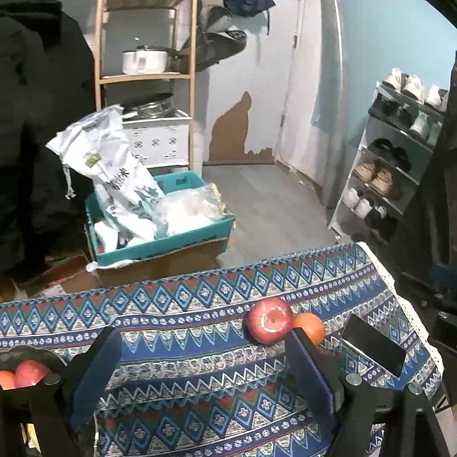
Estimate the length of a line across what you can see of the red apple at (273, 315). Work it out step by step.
Real size ~ 7.1 cm
Edges: (253, 338), (286, 302)
Size in the image = sqrt((286 - 253)**2 + (338 - 302)**2) = 49 px
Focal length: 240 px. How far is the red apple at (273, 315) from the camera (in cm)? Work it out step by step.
Depth = focal length * real size / size in the image = 240 * 7.1 / 49 = 34.8 cm
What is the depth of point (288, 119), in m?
1.498
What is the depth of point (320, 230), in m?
1.219
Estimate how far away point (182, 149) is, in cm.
70.0
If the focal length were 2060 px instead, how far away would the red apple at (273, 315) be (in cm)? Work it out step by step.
Depth = focal length * real size / size in the image = 2060 * 7.1 / 49 = 298.5 cm
